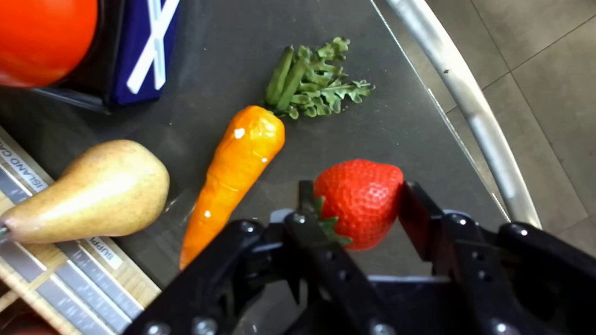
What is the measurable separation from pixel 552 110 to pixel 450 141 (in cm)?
103.8

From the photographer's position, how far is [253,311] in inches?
12.30

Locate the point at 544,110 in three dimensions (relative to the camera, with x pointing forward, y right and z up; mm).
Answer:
(1047, 753, 178)

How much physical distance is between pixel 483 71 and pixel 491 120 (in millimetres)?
821

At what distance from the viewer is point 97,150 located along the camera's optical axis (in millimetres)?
226

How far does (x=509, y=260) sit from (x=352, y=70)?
0.561 ft

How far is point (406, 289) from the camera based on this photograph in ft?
0.304

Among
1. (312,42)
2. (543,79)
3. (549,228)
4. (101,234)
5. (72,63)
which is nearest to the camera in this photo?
(72,63)

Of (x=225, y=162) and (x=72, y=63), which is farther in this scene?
(x=225, y=162)

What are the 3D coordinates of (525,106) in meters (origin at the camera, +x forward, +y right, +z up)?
(1.049, 0.696, 0.190)

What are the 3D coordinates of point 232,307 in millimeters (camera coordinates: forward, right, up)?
(99, -19, -41)

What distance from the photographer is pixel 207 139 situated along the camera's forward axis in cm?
26.8

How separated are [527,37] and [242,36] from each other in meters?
1.069

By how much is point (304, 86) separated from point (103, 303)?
0.705 ft

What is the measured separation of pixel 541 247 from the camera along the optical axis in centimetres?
10.8

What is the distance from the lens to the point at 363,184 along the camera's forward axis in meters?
0.161

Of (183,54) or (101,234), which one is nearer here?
(101,234)

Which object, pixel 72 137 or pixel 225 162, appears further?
pixel 72 137

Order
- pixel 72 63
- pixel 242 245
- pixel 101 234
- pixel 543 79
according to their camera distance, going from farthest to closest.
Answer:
pixel 543 79, pixel 101 234, pixel 72 63, pixel 242 245

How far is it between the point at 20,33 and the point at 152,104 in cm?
11.3

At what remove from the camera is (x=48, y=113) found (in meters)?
0.267

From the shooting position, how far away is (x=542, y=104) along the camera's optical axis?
1.043 m

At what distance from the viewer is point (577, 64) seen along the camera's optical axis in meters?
1.004
